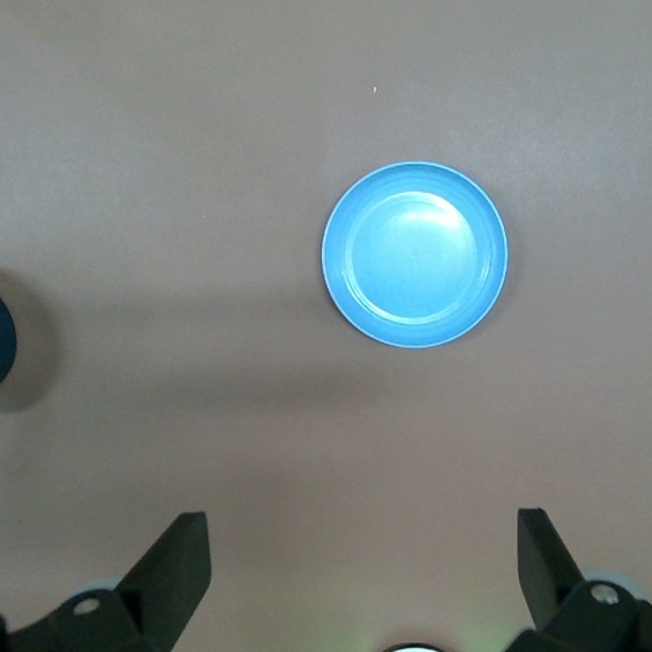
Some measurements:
Q: Given the wrist camera frame, should the end effector be moved up or down to point directly at the plate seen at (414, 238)?
a. up
b. down
A: a
Q: Does reaching the plate mean moving the hand left or right?
a. right
b. left
A: a
Q: Determine the axial distance between the fingertips and the plate.
a. 1158mm
b. 423mm
c. 700mm
A: b
